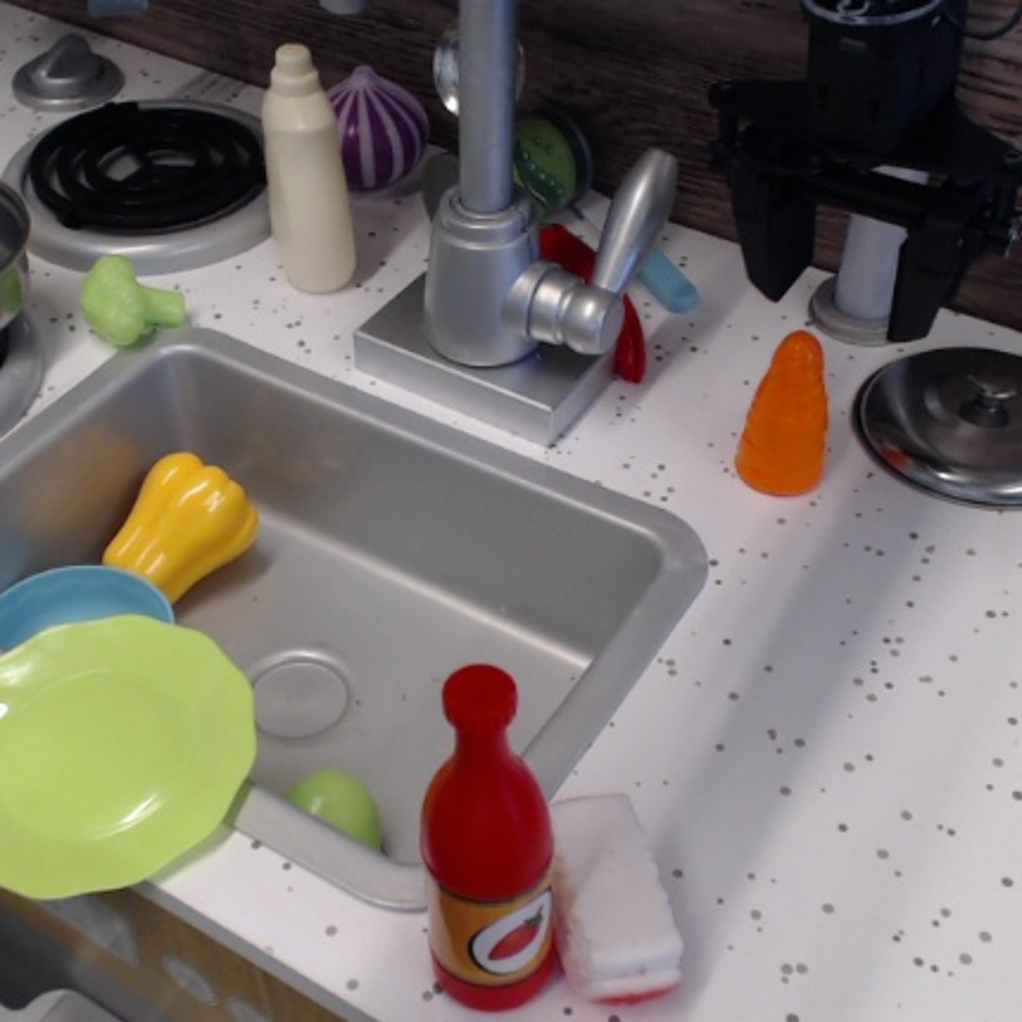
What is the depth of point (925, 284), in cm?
43.9
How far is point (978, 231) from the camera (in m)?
0.43
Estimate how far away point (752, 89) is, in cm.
45.2
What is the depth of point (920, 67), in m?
0.41
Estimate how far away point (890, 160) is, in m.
0.42
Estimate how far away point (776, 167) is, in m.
0.45
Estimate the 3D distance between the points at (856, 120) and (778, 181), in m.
0.04
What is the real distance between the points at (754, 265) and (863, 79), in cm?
8.3
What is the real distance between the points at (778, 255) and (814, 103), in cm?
6.5
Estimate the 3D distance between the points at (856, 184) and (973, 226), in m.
0.04
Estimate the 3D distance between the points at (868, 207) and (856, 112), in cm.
3.7
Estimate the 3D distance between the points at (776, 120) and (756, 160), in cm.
1.6
